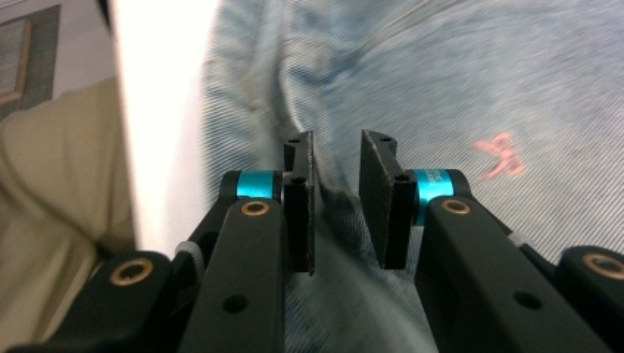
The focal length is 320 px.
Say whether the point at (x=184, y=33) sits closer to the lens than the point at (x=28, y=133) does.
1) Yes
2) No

1)

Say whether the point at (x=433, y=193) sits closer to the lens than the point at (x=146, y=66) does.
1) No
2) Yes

2)

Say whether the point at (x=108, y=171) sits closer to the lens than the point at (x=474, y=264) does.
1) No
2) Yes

1)

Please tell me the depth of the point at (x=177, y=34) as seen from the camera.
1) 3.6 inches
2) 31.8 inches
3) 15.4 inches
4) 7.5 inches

4)

